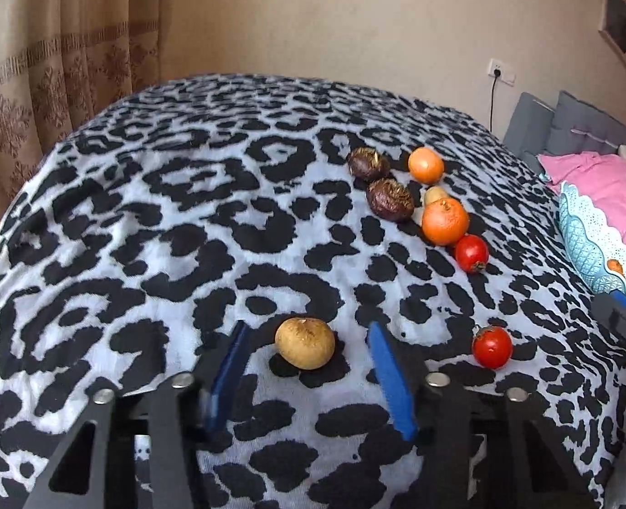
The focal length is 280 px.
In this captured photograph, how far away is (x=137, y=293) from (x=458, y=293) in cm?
20.8

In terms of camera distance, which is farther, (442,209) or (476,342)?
(442,209)

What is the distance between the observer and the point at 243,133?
10.72 inches

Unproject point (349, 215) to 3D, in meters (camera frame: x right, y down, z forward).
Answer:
(0.028, -0.030, 0.215)

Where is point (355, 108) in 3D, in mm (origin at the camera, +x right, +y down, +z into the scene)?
(66, -225, 390)

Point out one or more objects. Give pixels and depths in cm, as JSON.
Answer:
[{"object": "small tan fruit", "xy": [305, 343], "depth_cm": 12.0}, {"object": "bed", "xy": [131, 236], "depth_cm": 16.4}]

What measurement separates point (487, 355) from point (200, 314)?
16.5 cm

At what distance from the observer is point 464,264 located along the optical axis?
191mm

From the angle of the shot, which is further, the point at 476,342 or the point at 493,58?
the point at 493,58

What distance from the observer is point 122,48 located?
1.717 ft

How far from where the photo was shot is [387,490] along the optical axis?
9.0cm

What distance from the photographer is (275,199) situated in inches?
8.44

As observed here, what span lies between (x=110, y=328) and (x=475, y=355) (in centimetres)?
20.9

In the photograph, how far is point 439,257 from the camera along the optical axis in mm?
201

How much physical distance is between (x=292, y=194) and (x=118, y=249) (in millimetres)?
139

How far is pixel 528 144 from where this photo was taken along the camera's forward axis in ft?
3.357

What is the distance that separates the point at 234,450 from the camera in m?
0.096

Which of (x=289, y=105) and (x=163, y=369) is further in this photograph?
(x=289, y=105)
